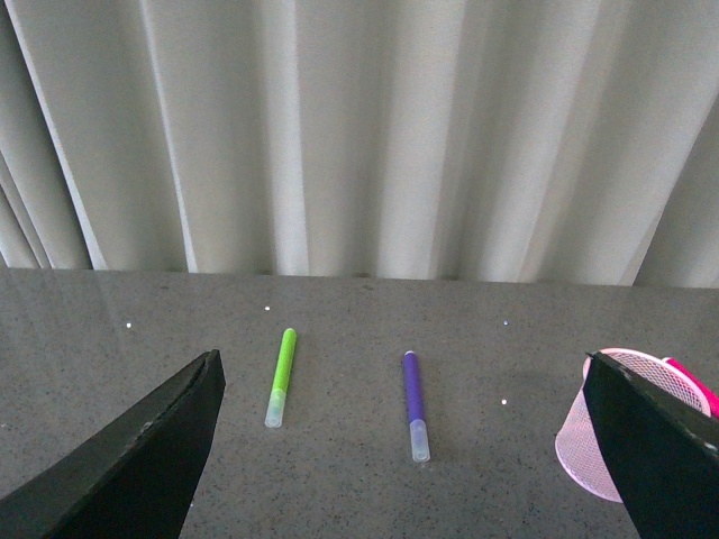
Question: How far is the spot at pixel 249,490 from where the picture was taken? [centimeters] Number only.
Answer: 37.5

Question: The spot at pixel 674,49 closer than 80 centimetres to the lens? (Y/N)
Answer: Y

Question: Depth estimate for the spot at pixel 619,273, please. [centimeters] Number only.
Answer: 66.2

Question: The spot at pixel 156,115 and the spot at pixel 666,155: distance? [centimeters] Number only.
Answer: 65.0

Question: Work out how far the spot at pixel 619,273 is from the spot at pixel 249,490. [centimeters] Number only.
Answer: 58.8

